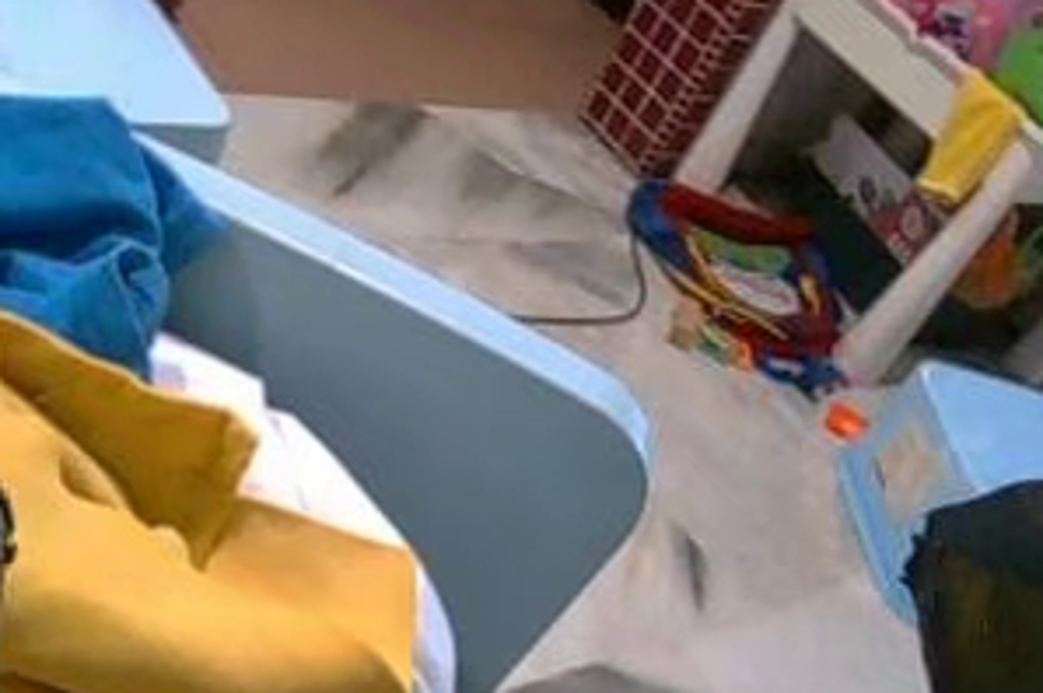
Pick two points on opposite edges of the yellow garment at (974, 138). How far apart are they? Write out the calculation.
True size ≈ 13.8 cm
Edge pixels: (946, 200), (998, 89)
Apparent size = sqrt((998 - 946)^2 + (200 - 89)^2) = 123 px
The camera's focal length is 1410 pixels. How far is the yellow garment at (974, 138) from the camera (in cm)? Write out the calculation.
Depth = focal length * true size / apparent size = 1410 * 13.8 / 123 = 158.2 cm
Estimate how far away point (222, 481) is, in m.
0.33
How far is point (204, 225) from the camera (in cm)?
42.7
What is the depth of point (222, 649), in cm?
26.8
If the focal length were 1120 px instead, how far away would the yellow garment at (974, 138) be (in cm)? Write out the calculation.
Depth = focal length * true size / apparent size = 1120 * 13.8 / 123 = 125.7 cm
